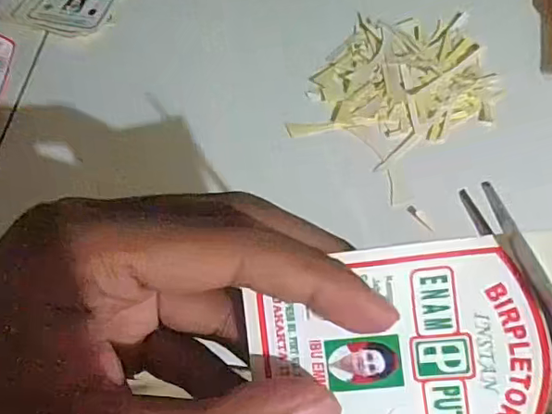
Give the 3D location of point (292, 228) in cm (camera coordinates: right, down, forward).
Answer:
(0.4, 0.6, 14.2)

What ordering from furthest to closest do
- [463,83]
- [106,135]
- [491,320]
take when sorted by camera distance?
[463,83] → [106,135] → [491,320]

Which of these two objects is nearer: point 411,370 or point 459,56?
point 411,370

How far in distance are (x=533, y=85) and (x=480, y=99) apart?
0.044m

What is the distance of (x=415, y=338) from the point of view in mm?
144

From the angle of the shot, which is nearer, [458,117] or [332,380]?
[332,380]

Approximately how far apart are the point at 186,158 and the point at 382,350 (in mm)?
206

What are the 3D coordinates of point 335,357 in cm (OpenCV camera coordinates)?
(1.6, 4.1, 14.4)

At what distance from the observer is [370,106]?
1.146 ft

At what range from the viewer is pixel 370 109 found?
1.140 feet

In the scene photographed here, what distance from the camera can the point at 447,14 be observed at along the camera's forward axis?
0.411 meters

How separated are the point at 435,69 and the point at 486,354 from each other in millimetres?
264

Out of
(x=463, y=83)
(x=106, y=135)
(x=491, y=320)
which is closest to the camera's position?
(x=491, y=320)

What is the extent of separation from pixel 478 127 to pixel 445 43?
2.93 inches

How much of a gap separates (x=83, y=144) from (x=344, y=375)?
23.7 centimetres

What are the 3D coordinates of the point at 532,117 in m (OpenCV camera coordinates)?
(0.163, -0.057, 0.360)

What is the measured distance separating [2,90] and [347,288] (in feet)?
0.949

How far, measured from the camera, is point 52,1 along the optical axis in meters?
0.392

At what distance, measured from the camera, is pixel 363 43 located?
15.09 inches

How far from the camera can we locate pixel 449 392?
0.142 metres

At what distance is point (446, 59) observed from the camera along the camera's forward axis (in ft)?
1.231

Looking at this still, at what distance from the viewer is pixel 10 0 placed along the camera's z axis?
388 millimetres

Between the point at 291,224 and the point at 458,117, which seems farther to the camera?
the point at 458,117
